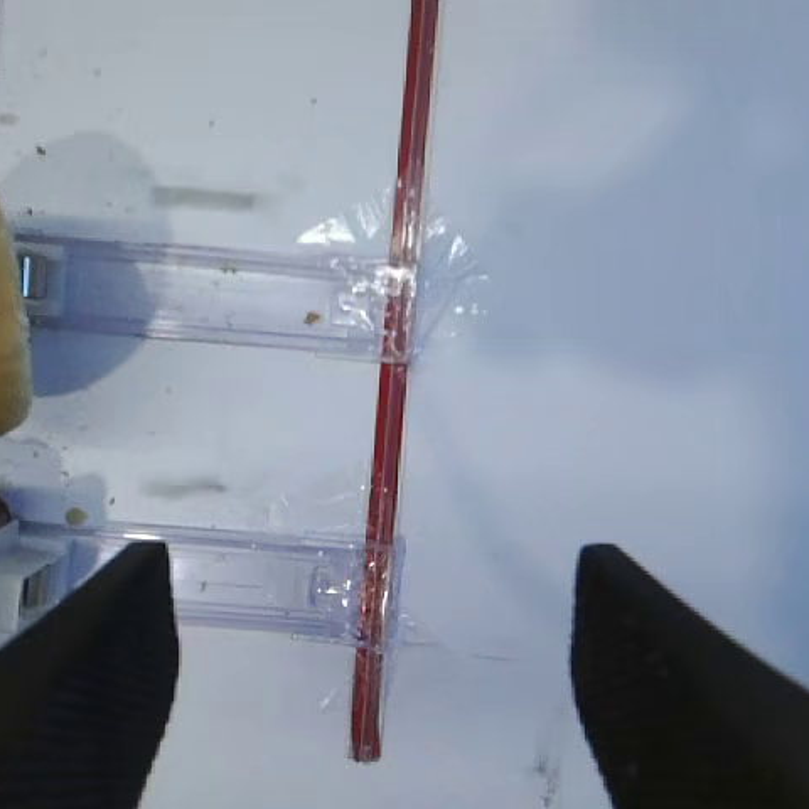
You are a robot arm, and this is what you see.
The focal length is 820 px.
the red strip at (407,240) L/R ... right
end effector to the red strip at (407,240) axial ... 21.0 cm
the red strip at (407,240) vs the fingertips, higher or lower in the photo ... higher
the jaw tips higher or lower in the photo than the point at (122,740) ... higher
